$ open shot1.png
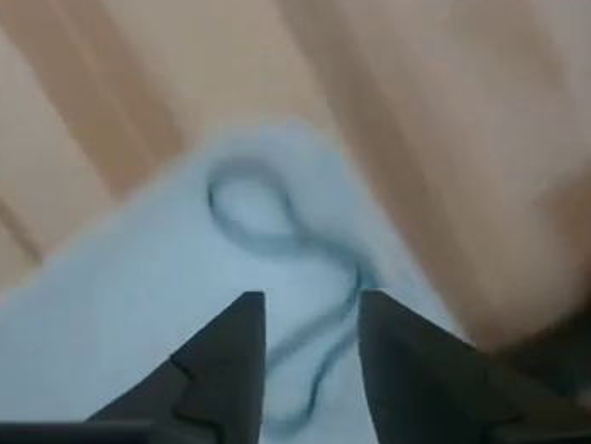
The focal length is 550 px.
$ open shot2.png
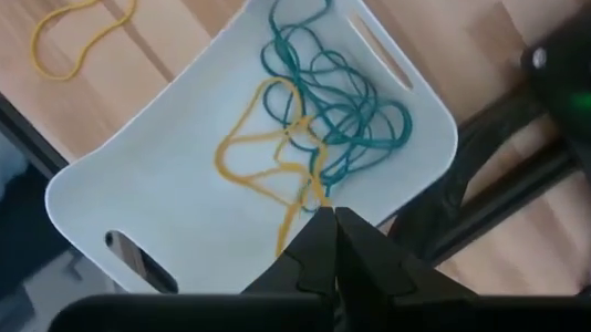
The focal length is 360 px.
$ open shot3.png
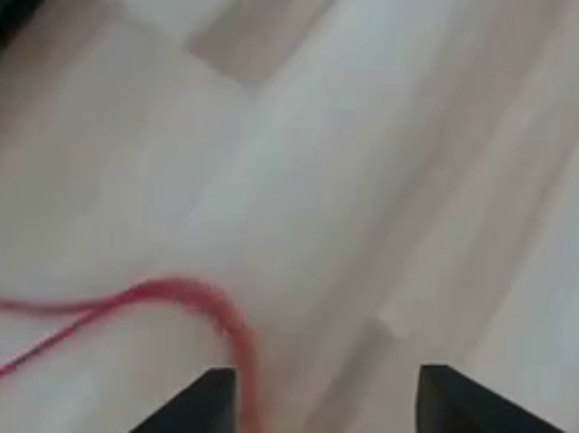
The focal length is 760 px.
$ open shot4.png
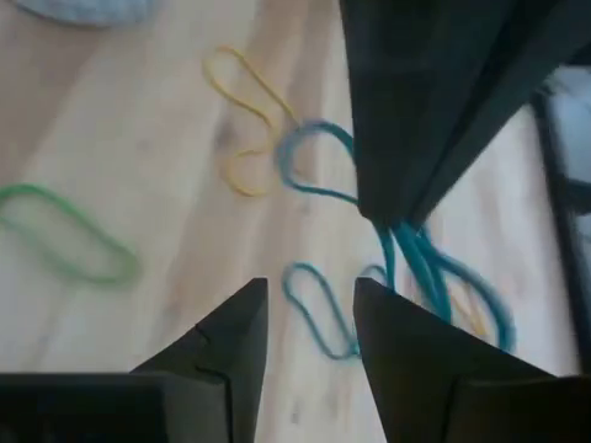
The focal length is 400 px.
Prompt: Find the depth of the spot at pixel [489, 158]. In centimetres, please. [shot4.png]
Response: The spot at pixel [489, 158] is at a depth of 45.8 centimetres.

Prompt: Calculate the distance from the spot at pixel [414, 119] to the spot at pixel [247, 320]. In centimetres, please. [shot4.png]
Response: The spot at pixel [414, 119] and the spot at pixel [247, 320] sit about 5.4 centimetres from each other.

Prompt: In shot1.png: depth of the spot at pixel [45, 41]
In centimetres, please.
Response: From the lens, the spot at pixel [45, 41] is about 19.4 centimetres away.

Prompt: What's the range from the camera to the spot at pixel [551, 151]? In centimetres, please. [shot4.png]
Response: The photo places the spot at pixel [551, 151] at a depth of 52.2 centimetres.

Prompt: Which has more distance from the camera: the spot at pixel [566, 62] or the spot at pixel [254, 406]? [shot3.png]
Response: Between the spot at pixel [566, 62] and the spot at pixel [254, 406], the one that lies farther from the camera is the spot at pixel [566, 62].

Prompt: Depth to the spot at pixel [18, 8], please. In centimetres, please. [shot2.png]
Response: The estimated depth of the spot at pixel [18, 8] from the camera is 24.0 centimetres.

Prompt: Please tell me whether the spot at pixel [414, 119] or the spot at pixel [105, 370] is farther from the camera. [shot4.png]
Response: Of the spot at pixel [414, 119] and the spot at pixel [105, 370], the one farther from the camera is the spot at pixel [105, 370].

